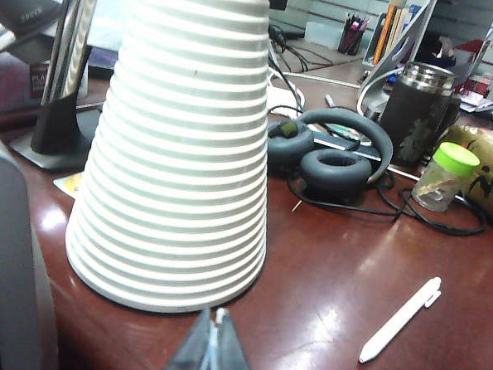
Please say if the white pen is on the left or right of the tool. Right
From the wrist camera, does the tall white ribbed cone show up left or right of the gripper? Left
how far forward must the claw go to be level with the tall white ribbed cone 0.154m
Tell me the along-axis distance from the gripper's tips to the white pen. 0.144m
